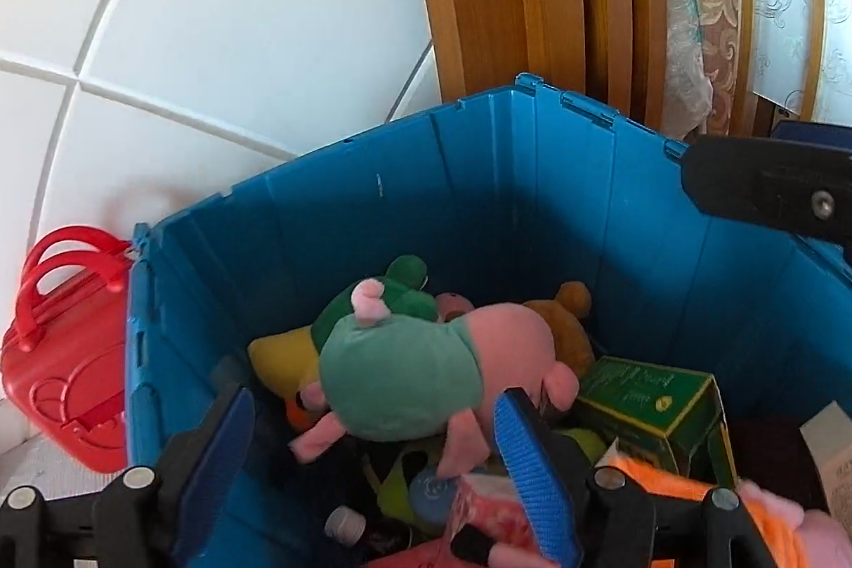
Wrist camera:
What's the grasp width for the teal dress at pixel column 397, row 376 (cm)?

10.1

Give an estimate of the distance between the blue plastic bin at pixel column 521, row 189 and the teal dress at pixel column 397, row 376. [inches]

11.1

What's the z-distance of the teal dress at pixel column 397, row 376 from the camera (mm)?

256

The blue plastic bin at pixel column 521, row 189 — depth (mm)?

437

